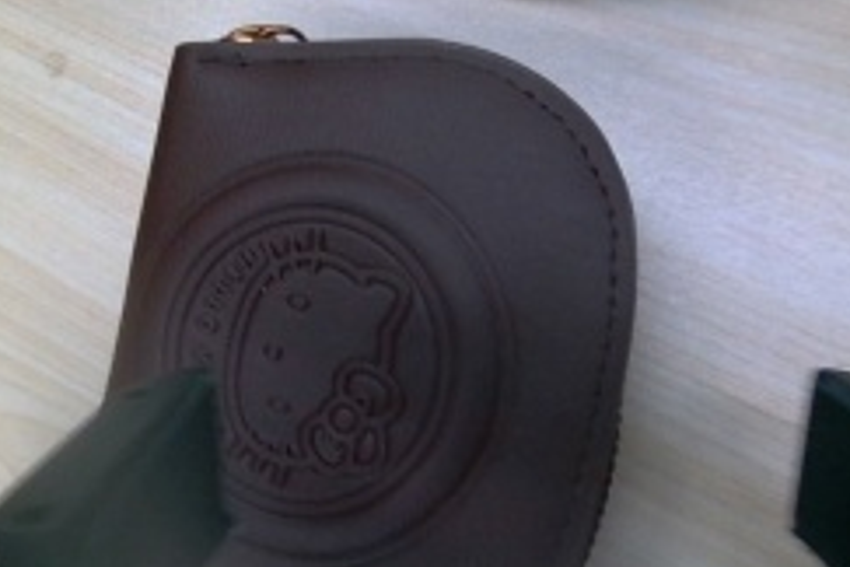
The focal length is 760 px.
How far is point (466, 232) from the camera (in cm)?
11.3
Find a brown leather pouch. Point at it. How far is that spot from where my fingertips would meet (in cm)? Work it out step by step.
Where the fingertips would meet: pixel (499, 404), depth: about 11.2 cm
Brown leather pouch: pixel (386, 257), depth: about 11.6 cm
Ahead = object depth - fingertip depth = 11.6 - 11.2 = 0.4 cm
Right of the fingertips: about -1.7 cm
Down from the fingertips: about -2.2 cm
Distance = sqrt(ahead^2 + right^2 + down^2) = sqrt(0.4^2 + (-1.7)^2 + (-2.2)^2) = 2.8 cm
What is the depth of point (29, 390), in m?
0.169
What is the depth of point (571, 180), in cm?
10.9
